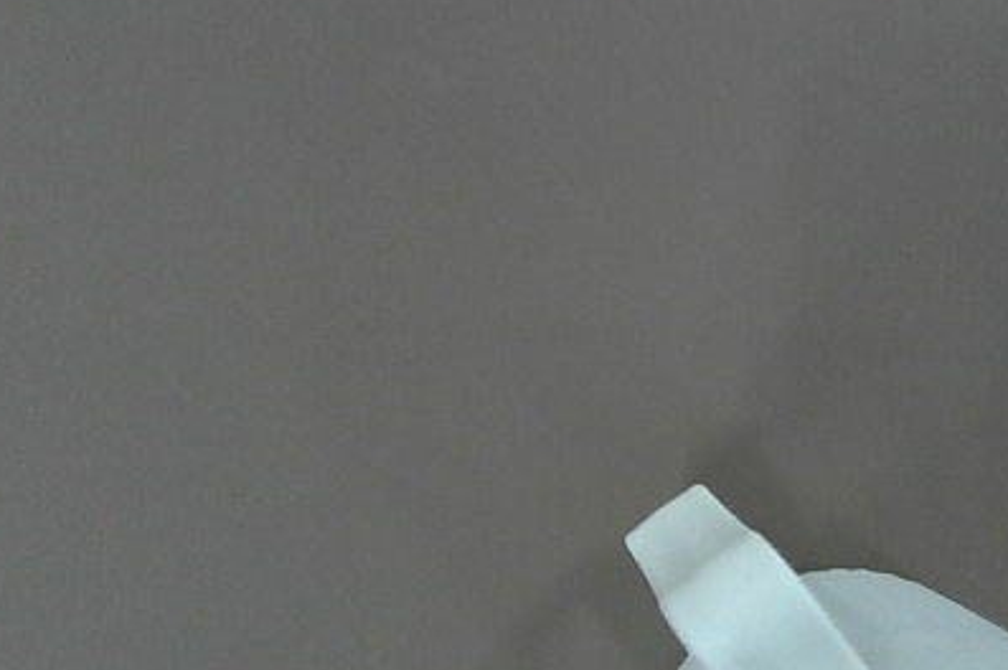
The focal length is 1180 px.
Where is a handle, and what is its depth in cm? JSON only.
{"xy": [773, 656], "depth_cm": 17.6}
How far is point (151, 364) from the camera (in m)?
0.237
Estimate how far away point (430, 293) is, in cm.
23.9
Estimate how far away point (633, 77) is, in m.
0.240
